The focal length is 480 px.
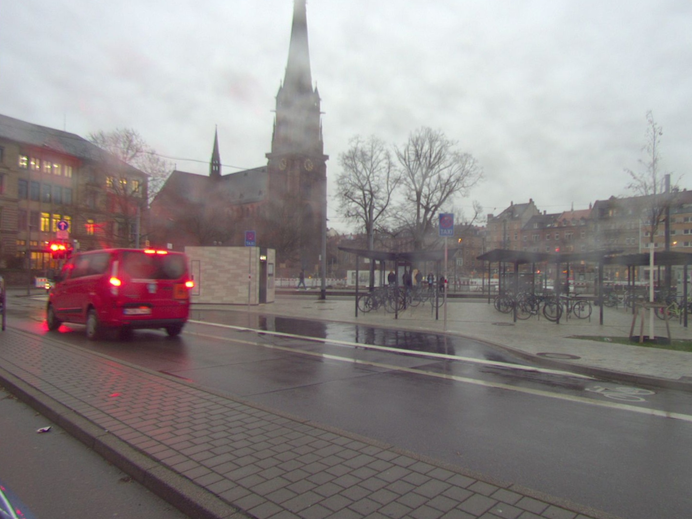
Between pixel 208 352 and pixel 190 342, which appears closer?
pixel 190 342

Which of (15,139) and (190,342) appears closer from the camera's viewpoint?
(190,342)

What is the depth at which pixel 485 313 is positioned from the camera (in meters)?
20.7

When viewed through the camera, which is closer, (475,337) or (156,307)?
(156,307)

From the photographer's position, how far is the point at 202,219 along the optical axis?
73244 millimetres

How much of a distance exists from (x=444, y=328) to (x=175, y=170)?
209 ft

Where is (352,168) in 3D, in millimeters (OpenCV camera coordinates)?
(1104, -12810, 69632)

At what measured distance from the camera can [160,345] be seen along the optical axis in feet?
34.3

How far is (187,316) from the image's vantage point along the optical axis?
1096cm

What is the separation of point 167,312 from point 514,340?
25.9 feet

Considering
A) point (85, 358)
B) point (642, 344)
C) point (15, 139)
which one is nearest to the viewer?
point (85, 358)

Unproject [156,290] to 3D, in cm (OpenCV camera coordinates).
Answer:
(-393, 62, 1043)

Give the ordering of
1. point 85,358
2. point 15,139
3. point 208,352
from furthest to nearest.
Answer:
point 15,139 → point 208,352 → point 85,358

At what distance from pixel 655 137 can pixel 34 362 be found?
14266 millimetres

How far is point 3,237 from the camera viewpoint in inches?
2802

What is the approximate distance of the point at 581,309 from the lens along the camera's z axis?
1809cm

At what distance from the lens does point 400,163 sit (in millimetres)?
67009

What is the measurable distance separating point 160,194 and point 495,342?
6567cm

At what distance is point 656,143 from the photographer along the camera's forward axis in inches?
470

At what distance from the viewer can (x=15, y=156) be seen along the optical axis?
238ft

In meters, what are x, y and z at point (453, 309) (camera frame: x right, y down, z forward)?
(5.11, 2.33, 22.54)

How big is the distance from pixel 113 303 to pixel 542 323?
13607 mm

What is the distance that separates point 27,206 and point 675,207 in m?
84.1
